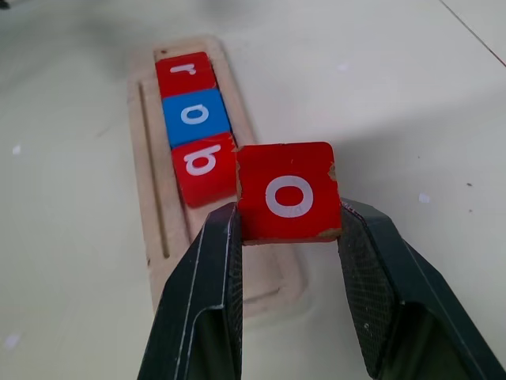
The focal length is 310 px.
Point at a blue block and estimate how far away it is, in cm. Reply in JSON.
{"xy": [195, 115], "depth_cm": 16.5}
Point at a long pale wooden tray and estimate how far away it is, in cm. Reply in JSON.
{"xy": [274, 280], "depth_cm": 13.1}
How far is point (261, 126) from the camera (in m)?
0.168
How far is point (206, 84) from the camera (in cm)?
17.6
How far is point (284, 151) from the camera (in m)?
0.105
